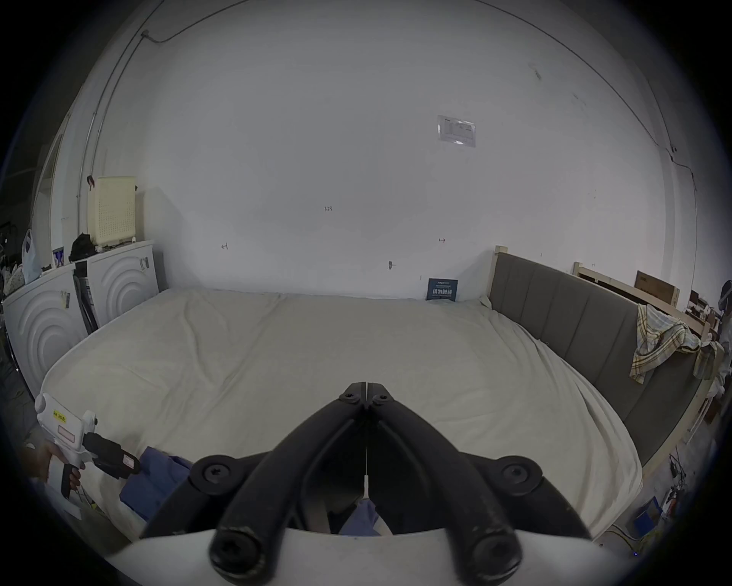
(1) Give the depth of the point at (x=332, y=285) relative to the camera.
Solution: 118.1 centimeters.
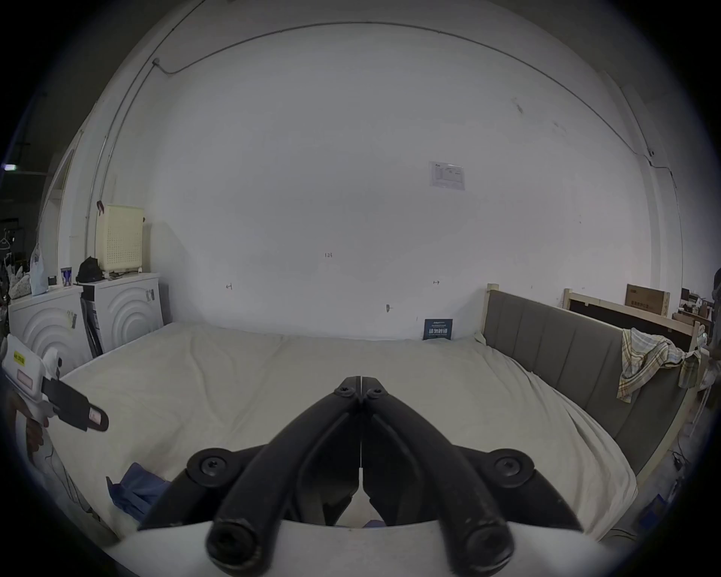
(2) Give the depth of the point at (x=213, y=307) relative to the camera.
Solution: 119.9 centimeters.
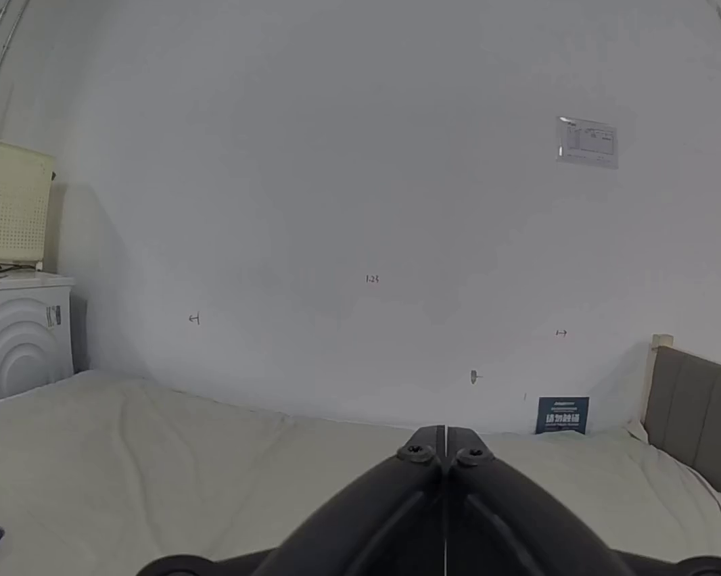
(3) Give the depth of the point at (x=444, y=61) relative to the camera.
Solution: 112.9 centimeters.
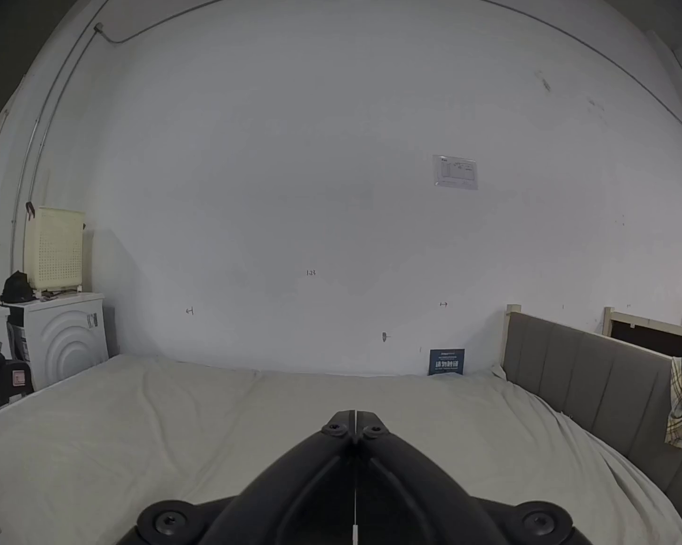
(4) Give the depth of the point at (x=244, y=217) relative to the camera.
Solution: 122.2 centimeters.
